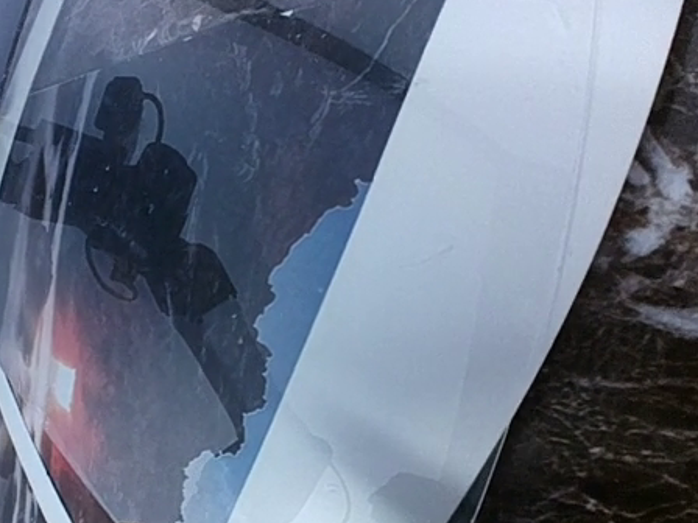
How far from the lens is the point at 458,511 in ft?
0.322

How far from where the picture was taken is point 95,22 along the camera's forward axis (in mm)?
252

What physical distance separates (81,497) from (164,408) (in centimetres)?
8.5

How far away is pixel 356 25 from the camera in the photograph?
0.130 metres

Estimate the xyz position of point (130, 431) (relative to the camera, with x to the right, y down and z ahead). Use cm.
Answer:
(-7.7, 6.1, 17.2)

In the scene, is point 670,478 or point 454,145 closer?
point 670,478

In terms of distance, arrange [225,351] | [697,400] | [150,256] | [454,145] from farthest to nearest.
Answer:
[150,256] → [225,351] → [454,145] → [697,400]

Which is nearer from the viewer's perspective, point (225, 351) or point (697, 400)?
point (697, 400)

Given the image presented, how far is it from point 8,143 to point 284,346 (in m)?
0.328

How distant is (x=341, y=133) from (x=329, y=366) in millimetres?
56

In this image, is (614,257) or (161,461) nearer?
(614,257)

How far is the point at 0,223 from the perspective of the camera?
0.316 metres

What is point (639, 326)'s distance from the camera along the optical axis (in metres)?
0.083

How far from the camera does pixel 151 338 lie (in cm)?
16.7

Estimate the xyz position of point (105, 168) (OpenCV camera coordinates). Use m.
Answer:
(-0.103, -0.040, 0.208)

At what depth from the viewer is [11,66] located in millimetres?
375

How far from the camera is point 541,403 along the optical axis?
93 mm

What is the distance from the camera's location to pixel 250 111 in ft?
0.496

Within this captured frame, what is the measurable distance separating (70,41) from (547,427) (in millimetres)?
321

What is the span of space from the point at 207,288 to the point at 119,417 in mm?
70

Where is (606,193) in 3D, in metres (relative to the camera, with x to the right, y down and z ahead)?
(0.047, -0.012, 0.089)

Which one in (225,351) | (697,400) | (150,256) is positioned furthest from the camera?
(150,256)

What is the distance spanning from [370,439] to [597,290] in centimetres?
5.7
